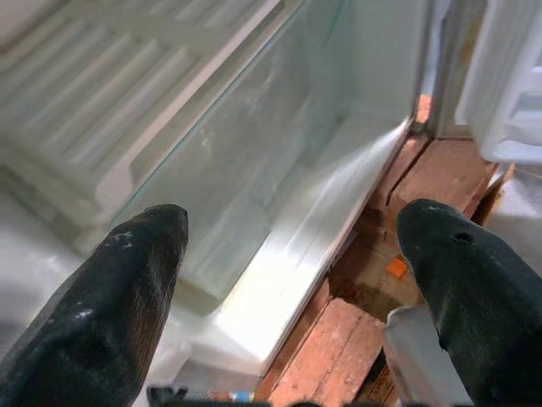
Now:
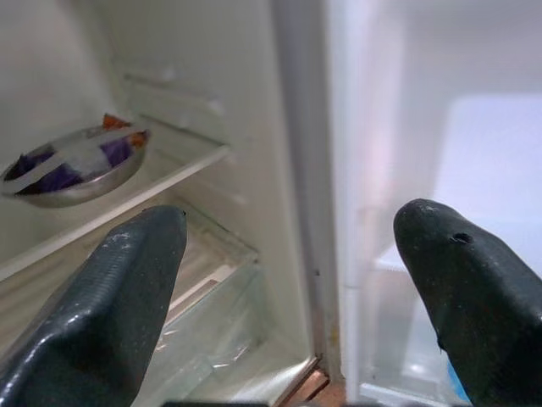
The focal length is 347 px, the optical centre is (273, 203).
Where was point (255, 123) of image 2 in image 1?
out of view
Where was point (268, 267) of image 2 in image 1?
out of view
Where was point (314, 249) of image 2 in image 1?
out of view
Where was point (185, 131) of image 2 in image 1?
out of view
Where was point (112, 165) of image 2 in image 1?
out of view
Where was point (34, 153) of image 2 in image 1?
out of view
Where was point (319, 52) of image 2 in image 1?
out of view
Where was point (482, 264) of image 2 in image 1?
on the gripper
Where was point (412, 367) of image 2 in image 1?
out of view
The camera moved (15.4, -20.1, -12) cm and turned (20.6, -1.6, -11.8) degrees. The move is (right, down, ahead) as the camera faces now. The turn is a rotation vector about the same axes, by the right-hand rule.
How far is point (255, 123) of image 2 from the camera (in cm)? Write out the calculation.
Match in image 1: out of view, so can't triangulate
Depth by eye ≈ 36.7 cm
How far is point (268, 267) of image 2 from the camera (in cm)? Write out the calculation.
Match in image 1: out of view, so can't triangulate
Depth by eye ≈ 50.8 cm
